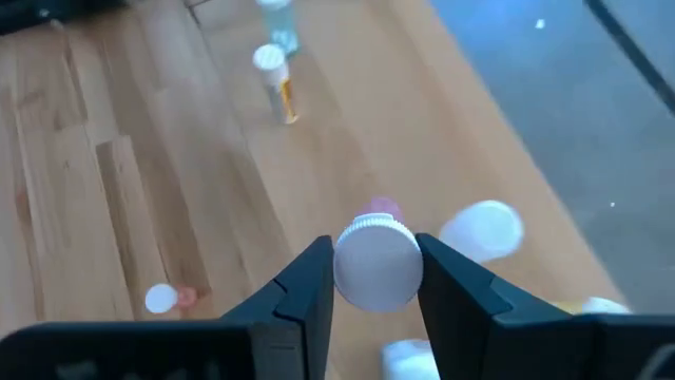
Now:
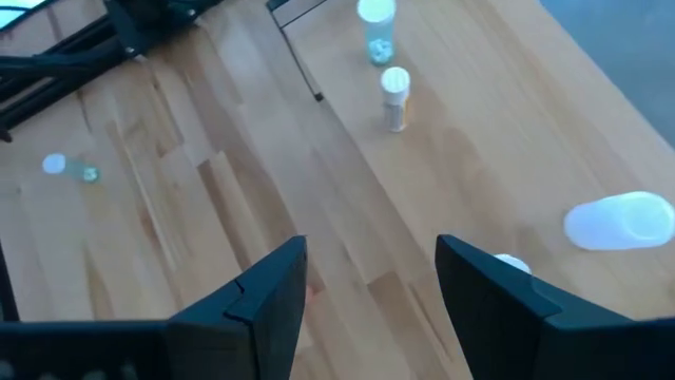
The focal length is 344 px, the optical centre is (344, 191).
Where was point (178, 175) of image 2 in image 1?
[72, 154]
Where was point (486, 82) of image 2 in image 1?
[384, 89]
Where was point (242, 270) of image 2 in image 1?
[122, 265]
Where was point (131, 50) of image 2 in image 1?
[45, 12]
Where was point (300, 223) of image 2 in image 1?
[197, 220]
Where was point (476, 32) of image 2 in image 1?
[382, 41]
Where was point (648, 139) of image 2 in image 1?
[527, 165]
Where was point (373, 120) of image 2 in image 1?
[265, 110]
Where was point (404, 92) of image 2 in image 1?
[279, 72]
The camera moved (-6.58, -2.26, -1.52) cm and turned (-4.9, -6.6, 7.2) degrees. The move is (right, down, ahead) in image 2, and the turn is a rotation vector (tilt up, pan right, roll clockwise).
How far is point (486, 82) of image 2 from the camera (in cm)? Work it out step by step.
In image 1: (384, 89)
Lens distortion: small
Without the rotation = (384, 89) rotated by (4.9, 6.6, -7.2) degrees = (411, 47)
Shift in x = 411 − 486 = -75 px
Pixels from centre = 411 − 344 = 67 px
Depth = (focal length × move right − pixels from centre × move ahead) / shift = (344 × (-6.58) − 67 × (-1.52)) / (-75) = (-2263.52 − (-101.84)) / (-75) = -2161.68 / (-75) = 28.8 cm
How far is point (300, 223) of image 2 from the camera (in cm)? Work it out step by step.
In image 1: (197, 220)
Lens distortion: small
Without the rotation = (197, 220) rotated by (4.9, 6.6, -7.2) degrees = (245, 205)
Shift in x = 245 − 300 = -55 px
Pixels from centre = 245 − 344 = -99 px
Depth = (focal length × move right − pixels from centre × move ahead) / shift = (344 × (-6.58) − (-99) × (-1.52)) / (-55) = (-2263.52 − 150.48) / (-55) = -2414 / (-55) = 43.9 cm
